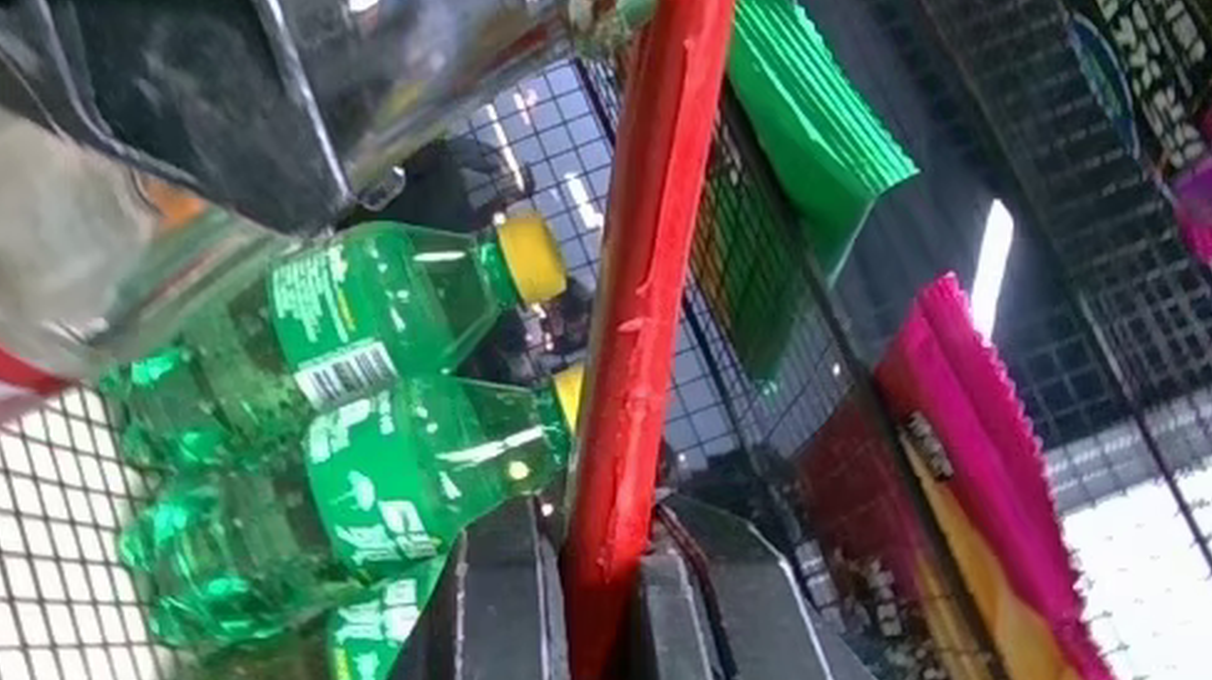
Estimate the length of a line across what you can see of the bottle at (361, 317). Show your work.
Real span ≈ 16.6 cm
Opposite edges: (124, 432), (547, 228)
Span in the image = √((547 - 124)² + (432 - 228)²) = 470 px
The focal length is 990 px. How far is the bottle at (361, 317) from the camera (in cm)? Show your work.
Depth = focal length · real span / span in the image = 990 · 16.6 / 470 = 35.0 cm
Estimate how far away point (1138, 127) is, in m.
0.289
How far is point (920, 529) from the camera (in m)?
0.208
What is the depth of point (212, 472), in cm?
33.0
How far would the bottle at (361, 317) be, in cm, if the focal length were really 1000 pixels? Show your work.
Depth = focal length · real span / span in the image = 1000 · 16.6 / 470 = 35.3 cm
